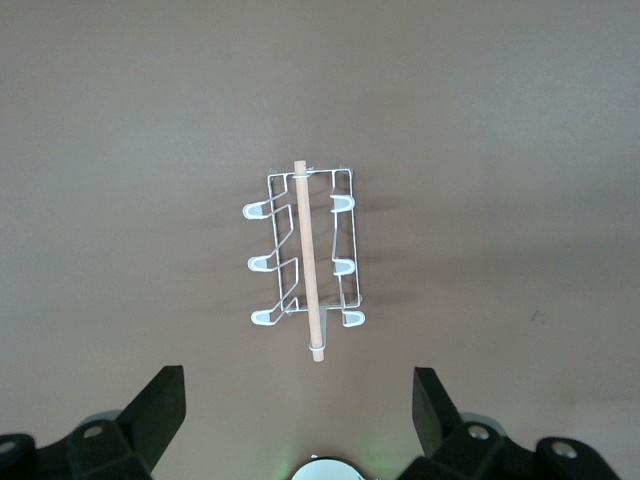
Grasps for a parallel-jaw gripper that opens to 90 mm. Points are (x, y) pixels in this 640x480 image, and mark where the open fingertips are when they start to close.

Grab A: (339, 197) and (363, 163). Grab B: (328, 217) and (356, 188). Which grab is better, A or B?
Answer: B

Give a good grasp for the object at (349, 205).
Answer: [[342, 186], [342, 218]]

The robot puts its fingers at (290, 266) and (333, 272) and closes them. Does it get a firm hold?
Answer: Yes

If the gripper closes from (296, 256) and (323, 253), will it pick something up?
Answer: Yes

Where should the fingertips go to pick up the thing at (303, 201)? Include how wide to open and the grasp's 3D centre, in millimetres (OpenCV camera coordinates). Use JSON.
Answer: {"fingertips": [[297, 261], [324, 259]], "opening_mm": 33, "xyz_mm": [-16, 21, 496]}

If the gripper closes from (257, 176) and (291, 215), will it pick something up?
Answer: No

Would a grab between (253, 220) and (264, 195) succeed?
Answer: Yes

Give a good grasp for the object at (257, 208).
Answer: [[255, 194], [261, 224]]

